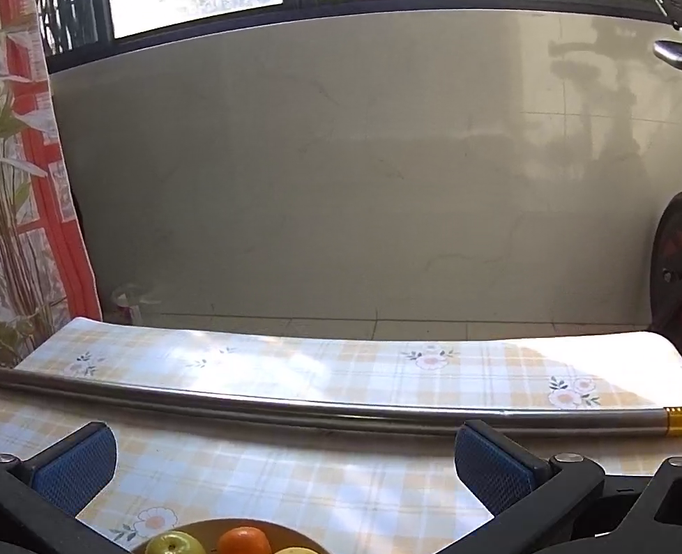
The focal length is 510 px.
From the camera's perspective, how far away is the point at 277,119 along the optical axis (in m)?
1.77

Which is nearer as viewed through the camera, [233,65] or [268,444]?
[268,444]

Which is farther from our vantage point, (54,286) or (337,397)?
(54,286)

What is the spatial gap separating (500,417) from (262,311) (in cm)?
160.6

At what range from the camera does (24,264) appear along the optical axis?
3.699ft

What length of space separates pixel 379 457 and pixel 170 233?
1.68 metres

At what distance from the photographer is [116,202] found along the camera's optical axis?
1987mm

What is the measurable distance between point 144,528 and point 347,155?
1512 mm

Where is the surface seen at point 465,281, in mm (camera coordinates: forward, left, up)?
(1878, -457, -13)

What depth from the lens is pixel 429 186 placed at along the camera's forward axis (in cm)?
177.3

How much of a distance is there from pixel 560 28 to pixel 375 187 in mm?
864

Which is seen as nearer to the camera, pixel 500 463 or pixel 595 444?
pixel 500 463

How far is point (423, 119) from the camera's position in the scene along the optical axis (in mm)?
1687

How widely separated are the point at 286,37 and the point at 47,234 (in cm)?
102.7

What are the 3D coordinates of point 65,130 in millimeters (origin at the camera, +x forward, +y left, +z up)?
(1899, 1132, 629)

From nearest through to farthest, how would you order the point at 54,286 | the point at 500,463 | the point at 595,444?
the point at 500,463, the point at 595,444, the point at 54,286

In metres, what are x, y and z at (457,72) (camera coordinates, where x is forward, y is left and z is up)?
(1.604, -0.395, 0.673)

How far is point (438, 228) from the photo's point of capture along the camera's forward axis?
1.82 m

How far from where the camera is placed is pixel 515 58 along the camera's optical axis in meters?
1.55

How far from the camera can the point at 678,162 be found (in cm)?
153.6

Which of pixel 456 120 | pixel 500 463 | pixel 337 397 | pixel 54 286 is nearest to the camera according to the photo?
pixel 500 463

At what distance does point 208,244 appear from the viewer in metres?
2.00

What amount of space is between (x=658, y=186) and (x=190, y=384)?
5.538 ft
